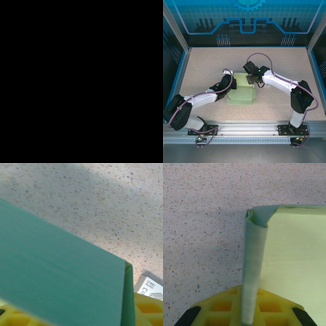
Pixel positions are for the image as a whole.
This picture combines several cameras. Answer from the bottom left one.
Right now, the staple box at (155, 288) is 15.1 centimeters from the gripper tips.
